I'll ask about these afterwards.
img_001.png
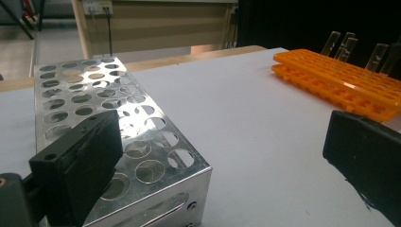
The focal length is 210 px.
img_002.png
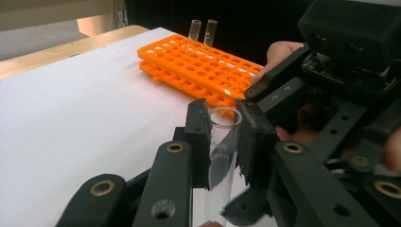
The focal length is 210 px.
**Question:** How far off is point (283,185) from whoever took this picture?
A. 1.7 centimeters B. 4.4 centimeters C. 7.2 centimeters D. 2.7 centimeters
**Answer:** C.

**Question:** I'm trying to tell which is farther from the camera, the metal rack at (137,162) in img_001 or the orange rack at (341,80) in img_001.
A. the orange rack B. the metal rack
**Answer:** A.

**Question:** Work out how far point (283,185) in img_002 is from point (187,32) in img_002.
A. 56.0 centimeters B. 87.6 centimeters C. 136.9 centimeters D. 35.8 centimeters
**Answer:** C.

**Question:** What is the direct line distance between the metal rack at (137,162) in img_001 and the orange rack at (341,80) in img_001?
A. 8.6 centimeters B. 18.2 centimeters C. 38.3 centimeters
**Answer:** C.

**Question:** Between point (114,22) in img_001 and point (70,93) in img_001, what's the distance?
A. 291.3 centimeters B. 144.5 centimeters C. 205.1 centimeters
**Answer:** B.

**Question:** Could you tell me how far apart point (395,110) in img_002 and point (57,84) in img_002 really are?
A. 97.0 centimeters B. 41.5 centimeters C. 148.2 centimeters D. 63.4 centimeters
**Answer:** B.

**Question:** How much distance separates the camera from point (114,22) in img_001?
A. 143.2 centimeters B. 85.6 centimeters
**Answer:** A.

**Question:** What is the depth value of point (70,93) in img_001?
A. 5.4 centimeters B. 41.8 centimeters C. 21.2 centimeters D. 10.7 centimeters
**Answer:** C.

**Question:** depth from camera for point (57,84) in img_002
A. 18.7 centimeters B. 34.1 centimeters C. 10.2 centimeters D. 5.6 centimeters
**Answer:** B.

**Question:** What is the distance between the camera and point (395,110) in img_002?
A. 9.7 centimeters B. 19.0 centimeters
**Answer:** A.

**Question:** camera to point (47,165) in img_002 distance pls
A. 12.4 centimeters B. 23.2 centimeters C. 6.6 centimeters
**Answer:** B.

